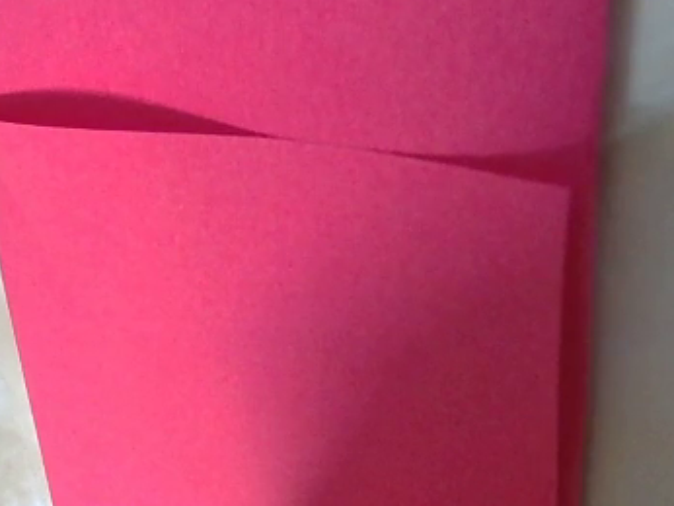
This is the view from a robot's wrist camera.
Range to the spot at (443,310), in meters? That's 0.064 meters.
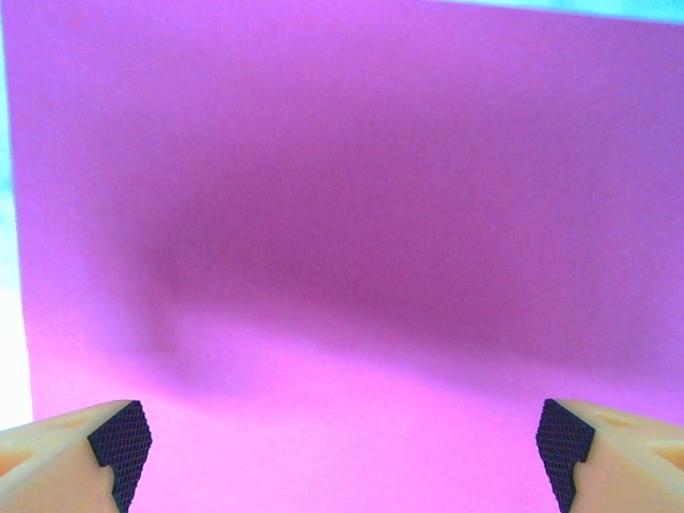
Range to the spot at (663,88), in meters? That's 0.098 meters.
